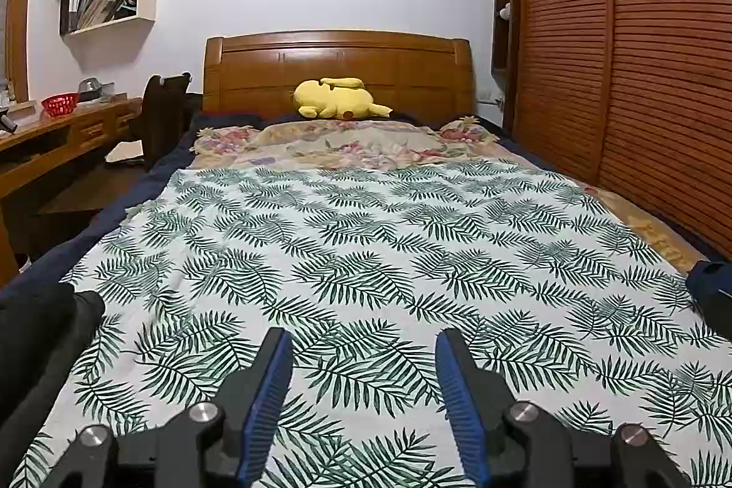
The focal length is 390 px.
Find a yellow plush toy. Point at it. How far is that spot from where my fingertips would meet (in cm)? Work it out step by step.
Where the fingertips would meet: at (366, 339), depth ≈ 13.1 cm
Yellow plush toy: at (339, 98), depth ≈ 175.0 cm
Forward = object depth − fingertip depth = 175.0 − 13.1 = 161.9 cm
Right of the fingertips ≈ -13.3 cm
Down from the fingertips ≈ -70.4 cm
Total distance = √(forward² + right² + down²) = √(161.9² + (-13.3)² + (-70.4)²) = 177.0 cm
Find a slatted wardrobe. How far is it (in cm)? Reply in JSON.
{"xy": [652, 73], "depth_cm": 82.3}
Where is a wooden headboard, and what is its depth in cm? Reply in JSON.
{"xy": [339, 67], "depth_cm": 187.9}
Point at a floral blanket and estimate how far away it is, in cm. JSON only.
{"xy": [345, 142], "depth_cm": 158.4}
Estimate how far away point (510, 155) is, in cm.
144.0
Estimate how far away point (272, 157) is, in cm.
134.8
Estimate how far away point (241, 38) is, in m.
1.801
